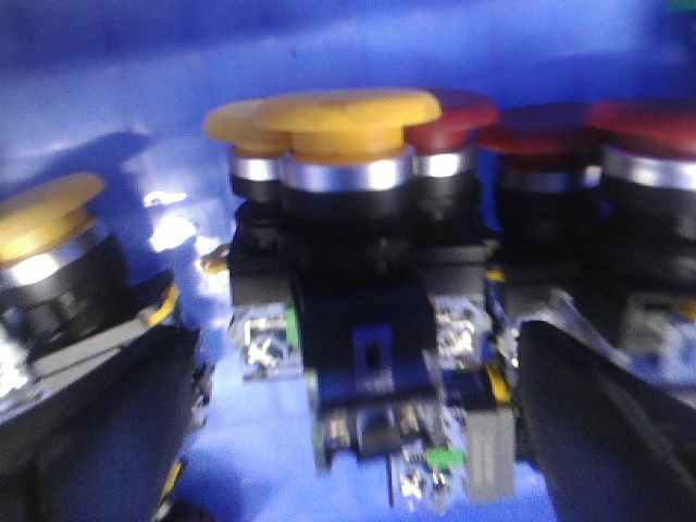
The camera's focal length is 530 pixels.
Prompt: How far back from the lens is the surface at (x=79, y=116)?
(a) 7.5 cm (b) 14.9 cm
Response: (b)

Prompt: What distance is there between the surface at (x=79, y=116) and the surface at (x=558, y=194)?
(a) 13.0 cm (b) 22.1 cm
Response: (a)

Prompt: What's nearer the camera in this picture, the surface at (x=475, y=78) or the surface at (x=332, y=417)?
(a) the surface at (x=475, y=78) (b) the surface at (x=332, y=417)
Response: (b)

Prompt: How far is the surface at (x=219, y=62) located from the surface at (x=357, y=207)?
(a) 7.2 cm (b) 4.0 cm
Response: (a)

